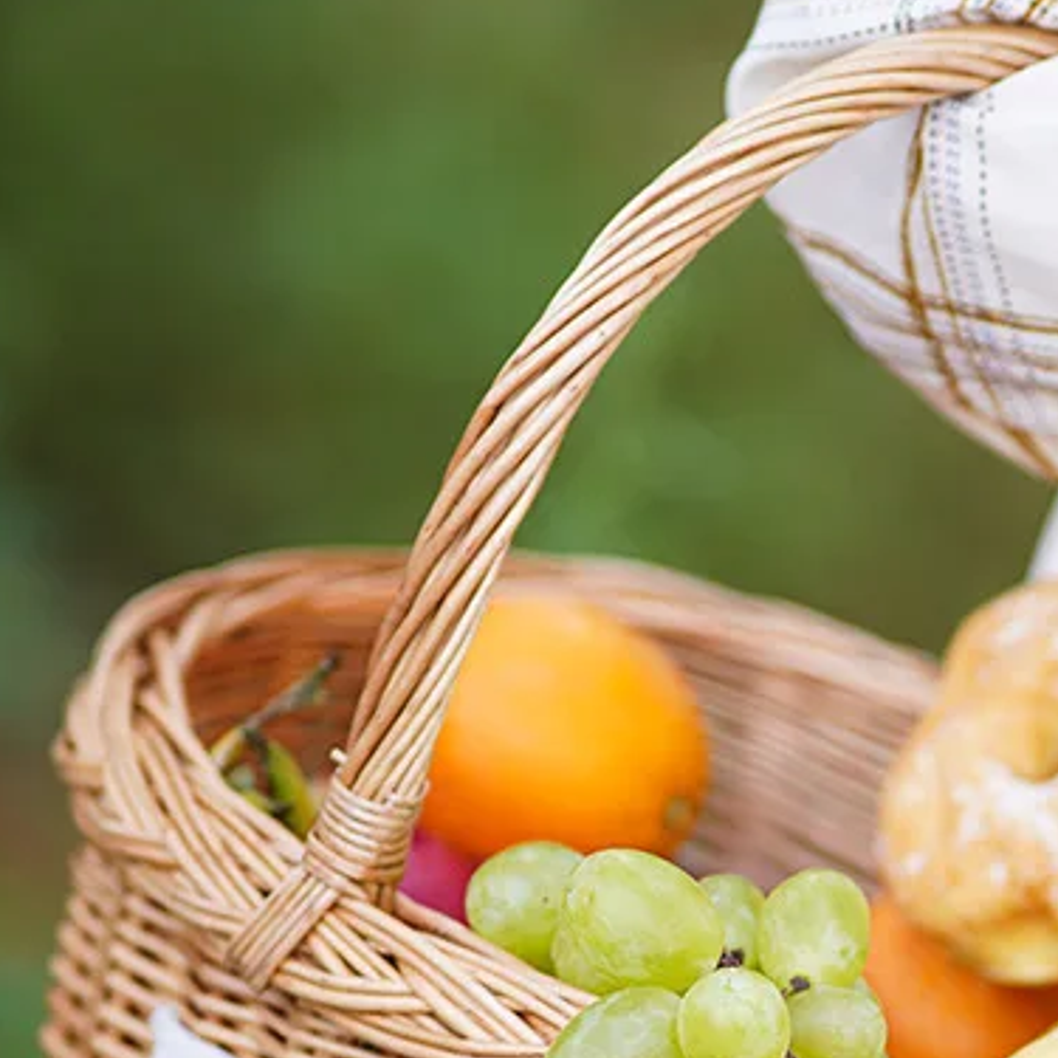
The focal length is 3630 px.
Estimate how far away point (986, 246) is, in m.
0.83
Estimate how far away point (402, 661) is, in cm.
78.9
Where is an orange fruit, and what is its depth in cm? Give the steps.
Location: (568, 734)
Endpoints: (444, 726), (709, 746)
Size in pixels = √((709 − 444)² + (746 − 726)²) = 266 px
Actual size ≈ 6.8 cm
Distance = focal length × actual size ÷ size in pixels = 3630 × 6.8 ÷ 266 = 92.8 cm
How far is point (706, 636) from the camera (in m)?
1.06
